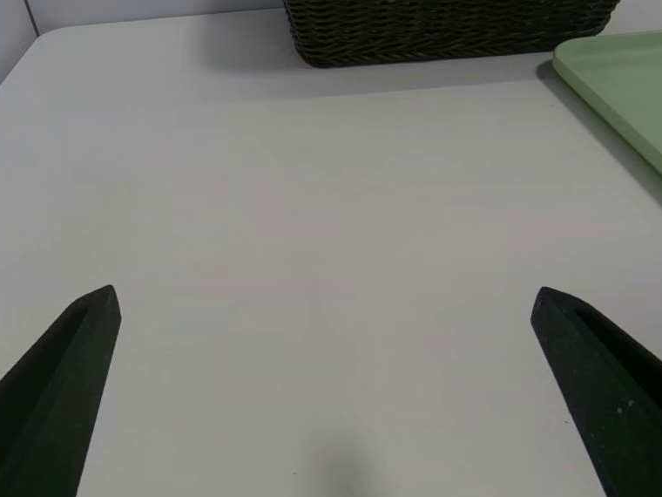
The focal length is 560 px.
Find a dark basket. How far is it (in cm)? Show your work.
Position in the image: (347, 31)
Endpoints: (292, 33), (596, 33)
Span in pixels = 596 - 292 = 304 px
Real span ~ 23.0 cm
Depth = focal length * real span / span in pixels = 560 * 23.0 / 304 = 42.4 cm
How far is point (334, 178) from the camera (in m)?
0.329
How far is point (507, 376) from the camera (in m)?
0.219
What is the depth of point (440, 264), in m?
0.268
